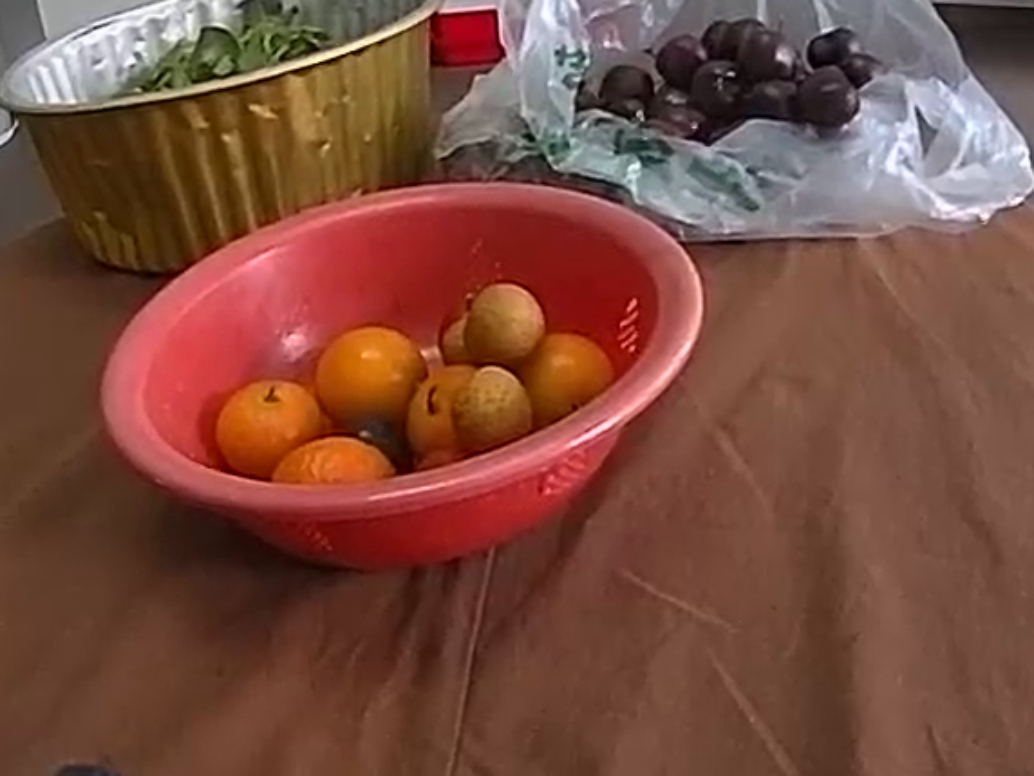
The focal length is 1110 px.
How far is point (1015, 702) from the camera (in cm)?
28.1
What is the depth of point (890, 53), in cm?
52.7
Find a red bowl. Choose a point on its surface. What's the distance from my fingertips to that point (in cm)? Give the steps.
Where the fingertips would meet: pixel (611, 764), depth ≈ 12.9 cm
Red bowl: pixel (400, 259), depth ≈ 42.5 cm
Ahead = object depth − fingertip depth = 42.5 − 12.9 = 29.6 cm
Right of the fingertips ≈ -8.0 cm
Down from the fingertips ≈ -11.4 cm
Distance = √(ahead² + right² + down²) = √(29.6² + (-8.0)² + (-11.4)²) = 32.7 cm
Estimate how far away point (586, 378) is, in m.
0.361
